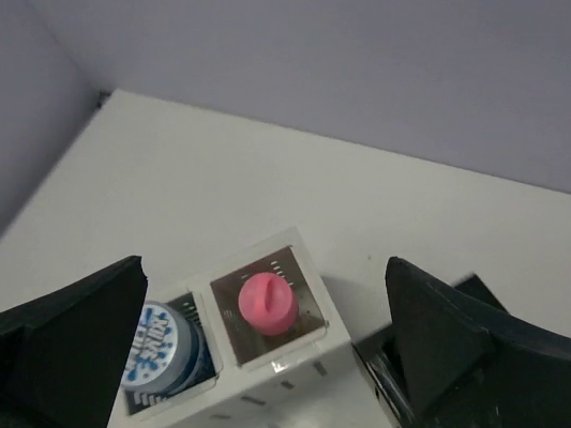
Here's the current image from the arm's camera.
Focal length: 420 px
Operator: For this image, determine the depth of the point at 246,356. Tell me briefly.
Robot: Around 31.9 centimeters.
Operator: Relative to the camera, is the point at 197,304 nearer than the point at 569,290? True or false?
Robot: true
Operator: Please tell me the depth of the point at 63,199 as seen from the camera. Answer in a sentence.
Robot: The depth is 60.0 centimeters.
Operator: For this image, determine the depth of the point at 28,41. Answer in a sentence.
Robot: It's 60.1 centimeters away.
